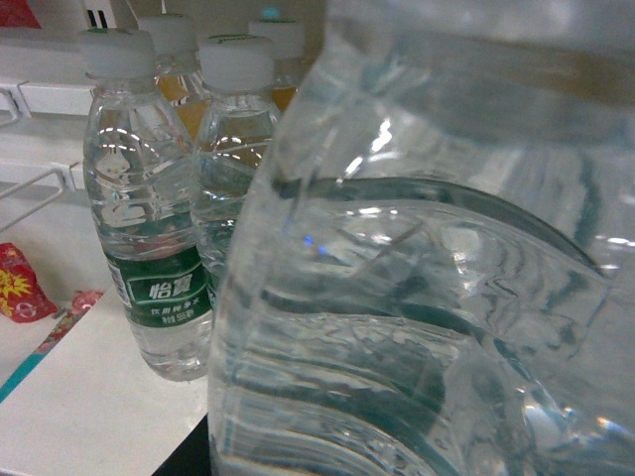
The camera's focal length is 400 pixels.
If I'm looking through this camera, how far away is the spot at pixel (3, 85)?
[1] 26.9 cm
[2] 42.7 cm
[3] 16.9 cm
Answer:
[2]
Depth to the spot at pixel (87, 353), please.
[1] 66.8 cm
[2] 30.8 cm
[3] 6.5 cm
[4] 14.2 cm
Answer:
[2]
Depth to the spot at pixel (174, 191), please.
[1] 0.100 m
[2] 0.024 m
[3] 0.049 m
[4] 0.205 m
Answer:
[4]
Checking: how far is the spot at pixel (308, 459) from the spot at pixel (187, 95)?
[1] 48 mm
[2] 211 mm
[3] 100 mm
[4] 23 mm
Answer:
[2]
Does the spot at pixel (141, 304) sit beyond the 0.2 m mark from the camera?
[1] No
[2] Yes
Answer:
[2]
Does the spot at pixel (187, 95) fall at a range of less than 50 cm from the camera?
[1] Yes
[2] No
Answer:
[1]
